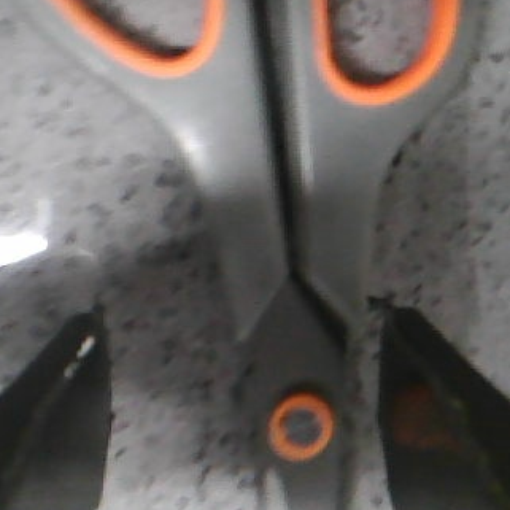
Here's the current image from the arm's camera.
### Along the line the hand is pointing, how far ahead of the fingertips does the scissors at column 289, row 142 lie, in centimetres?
It's 2.2 centimetres.

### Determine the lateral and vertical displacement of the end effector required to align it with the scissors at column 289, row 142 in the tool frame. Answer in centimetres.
It's 0.7 centimetres to the right and 2.8 centimetres up.

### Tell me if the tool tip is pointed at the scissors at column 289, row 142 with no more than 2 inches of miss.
yes

